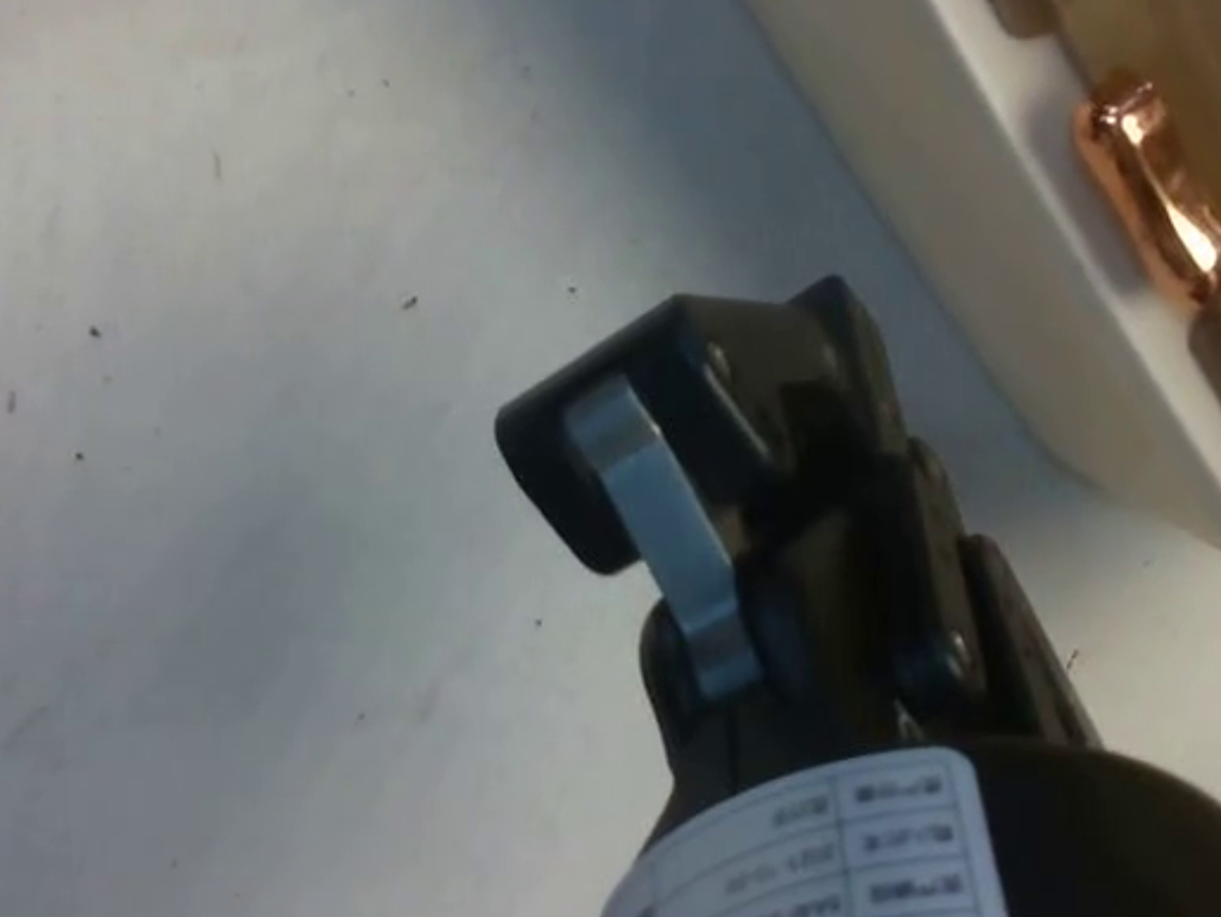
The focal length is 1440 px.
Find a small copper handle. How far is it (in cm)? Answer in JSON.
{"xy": [1124, 129], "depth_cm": 23.3}
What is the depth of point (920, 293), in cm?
39.5
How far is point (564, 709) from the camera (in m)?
0.402
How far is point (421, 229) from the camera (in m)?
0.351
